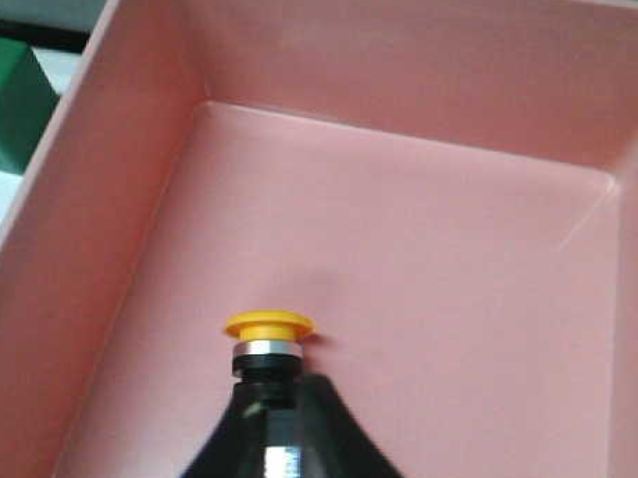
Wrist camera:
The distance from the camera to the surface at <277, 470> is 25 cm.
The camera sees the surface at <364, 291> at a depth of 32 cm.
Between the surface at <42, 250> and the surface at <364, 291>, the distance is 14 cm.
The surface at <136, 185> sits 30 cm from the camera.
The real-world distance between the surface at <185, 389> and the surface at <136, 185> is approximately 9 cm.
Checking the surface at <185, 389> against the surface at <280, 185>, the one with less depth is the surface at <185, 389>.
The straight-line distance between the surface at <139, 156> and the surface at <277, 470> is 15 cm.
